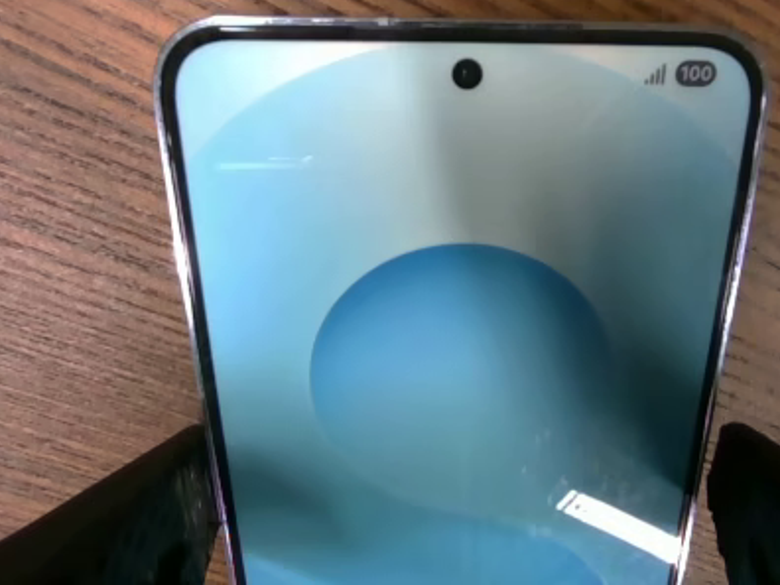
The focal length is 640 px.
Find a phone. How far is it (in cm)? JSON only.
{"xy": [461, 184], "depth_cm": 7.3}
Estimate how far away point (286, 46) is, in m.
0.069
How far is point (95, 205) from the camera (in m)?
0.083
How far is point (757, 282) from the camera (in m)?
0.093
